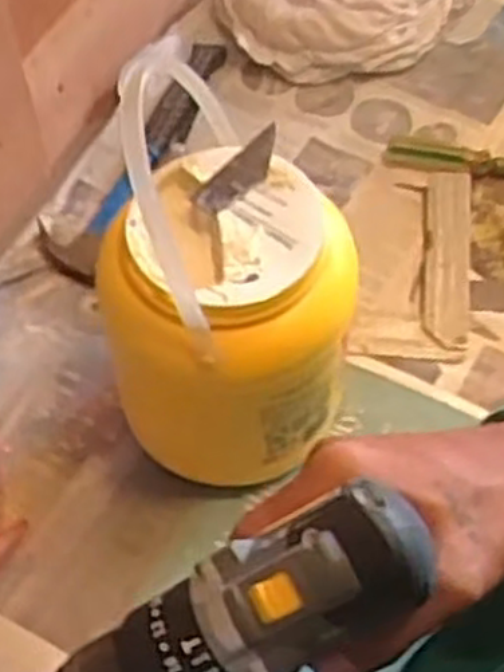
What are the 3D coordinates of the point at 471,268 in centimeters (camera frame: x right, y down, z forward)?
(16.8, -5.1, 80.4)

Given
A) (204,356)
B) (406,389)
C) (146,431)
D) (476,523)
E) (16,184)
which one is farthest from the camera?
(16,184)

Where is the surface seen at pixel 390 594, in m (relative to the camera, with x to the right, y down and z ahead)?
(0.048, 0.090, 0.356)

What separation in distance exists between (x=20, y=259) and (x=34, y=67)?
15.1 cm

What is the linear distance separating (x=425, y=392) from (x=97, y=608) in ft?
0.922

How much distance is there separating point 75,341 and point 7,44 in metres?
0.227

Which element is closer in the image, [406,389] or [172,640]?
[172,640]

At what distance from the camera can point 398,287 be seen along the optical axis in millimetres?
800

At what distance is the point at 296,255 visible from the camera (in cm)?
57.5

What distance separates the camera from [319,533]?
36.0 cm

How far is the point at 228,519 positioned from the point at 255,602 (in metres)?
0.354

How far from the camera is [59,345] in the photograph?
79.3 centimetres

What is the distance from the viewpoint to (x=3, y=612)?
681mm

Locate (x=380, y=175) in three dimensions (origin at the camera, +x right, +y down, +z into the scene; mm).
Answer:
(103, -130, 849)

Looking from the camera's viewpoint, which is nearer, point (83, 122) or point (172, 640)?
point (172, 640)

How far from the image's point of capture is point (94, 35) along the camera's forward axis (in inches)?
33.82

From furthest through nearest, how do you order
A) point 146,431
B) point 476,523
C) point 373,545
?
1. point 146,431
2. point 476,523
3. point 373,545

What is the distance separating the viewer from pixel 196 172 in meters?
0.607

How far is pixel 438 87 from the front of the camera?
2.903ft

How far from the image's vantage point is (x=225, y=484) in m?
0.712

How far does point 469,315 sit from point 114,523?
0.305m

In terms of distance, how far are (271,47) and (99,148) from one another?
0.552 ft

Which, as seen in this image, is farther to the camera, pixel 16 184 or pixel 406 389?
pixel 16 184
